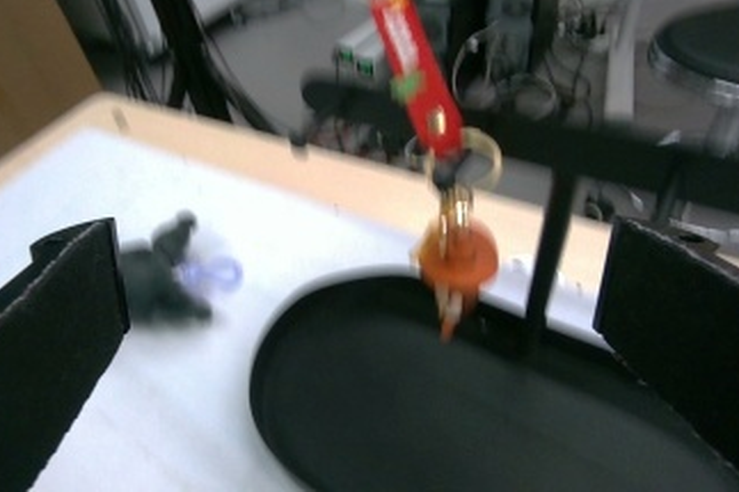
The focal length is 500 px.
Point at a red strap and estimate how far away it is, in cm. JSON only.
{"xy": [419, 85], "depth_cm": 19.6}
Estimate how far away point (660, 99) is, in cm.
140.9
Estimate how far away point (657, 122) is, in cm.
134.7
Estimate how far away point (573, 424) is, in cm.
28.0
